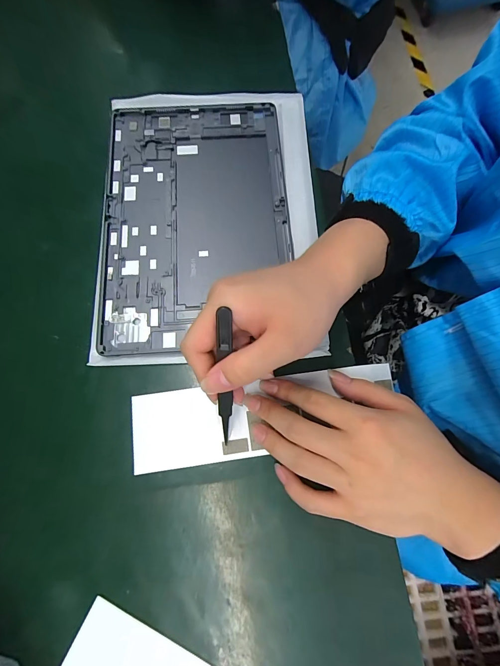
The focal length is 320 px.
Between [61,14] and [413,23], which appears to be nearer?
[61,14]

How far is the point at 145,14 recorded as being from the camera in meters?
0.428

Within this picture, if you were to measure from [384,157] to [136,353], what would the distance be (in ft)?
0.824

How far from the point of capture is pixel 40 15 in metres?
0.397

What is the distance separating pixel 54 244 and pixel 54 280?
0.037 meters

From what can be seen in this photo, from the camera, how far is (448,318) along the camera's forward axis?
259 mm

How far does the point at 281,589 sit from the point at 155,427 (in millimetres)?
146

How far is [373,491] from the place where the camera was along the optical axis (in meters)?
0.205

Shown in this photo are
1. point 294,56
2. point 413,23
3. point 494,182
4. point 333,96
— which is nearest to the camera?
point 494,182

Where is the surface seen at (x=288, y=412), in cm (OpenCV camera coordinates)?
(2.7, 5.7, 22.7)

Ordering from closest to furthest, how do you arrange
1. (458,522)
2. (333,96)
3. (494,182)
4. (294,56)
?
(458,522), (494,182), (294,56), (333,96)

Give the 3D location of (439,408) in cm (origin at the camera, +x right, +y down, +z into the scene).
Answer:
(16.3, 6.5, 27.3)

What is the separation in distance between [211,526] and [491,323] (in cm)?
23.7

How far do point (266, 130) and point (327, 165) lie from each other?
45.9cm

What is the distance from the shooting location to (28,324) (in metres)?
0.274

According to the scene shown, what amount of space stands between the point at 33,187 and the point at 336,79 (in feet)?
1.811

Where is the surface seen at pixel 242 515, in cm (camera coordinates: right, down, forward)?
(-0.5, 13.5, 23.4)

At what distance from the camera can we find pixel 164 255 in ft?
0.937

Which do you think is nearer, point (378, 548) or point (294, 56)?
point (378, 548)

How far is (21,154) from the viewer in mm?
323

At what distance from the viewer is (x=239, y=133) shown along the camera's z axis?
1.063ft

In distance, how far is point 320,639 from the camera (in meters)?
0.217

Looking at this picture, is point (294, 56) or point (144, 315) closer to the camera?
point (144, 315)
